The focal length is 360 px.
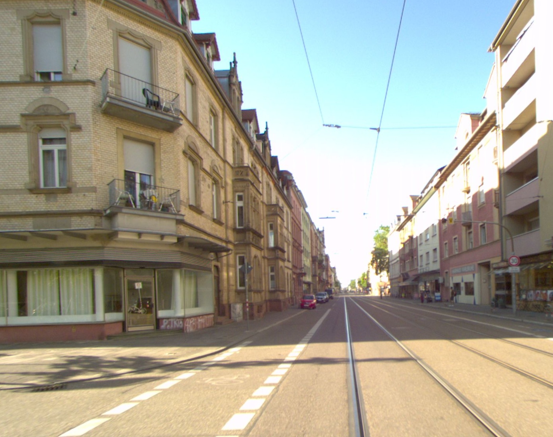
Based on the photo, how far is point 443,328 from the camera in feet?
42.7

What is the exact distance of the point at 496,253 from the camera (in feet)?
78.7

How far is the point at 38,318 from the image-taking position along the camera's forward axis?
47.6 ft

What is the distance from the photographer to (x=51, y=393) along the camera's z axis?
7253mm

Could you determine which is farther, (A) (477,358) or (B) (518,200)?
(B) (518,200)

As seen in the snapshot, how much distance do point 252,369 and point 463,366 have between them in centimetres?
464

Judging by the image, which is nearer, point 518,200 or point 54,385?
point 54,385

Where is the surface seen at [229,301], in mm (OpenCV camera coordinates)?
(-2513, 4747, 20778)

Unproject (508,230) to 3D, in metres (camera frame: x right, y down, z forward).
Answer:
(14.91, 0.55, 21.17)

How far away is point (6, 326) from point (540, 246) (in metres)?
23.7

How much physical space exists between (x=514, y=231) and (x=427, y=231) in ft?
87.1

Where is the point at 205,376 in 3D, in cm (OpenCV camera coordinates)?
(-150, 335, 759)

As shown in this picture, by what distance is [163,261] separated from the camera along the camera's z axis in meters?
14.9

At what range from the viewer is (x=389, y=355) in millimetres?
8333

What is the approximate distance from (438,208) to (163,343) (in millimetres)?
36143

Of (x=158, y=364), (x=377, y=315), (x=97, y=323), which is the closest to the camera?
(x=158, y=364)

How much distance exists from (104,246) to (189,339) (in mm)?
4353

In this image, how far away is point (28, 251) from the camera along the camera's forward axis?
47.6 ft

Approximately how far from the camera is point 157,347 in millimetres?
12025

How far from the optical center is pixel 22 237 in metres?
14.2

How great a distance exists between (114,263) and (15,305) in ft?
13.0

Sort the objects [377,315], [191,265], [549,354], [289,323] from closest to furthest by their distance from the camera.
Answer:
1. [549,354]
2. [191,265]
3. [289,323]
4. [377,315]

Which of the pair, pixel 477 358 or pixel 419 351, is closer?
pixel 477 358
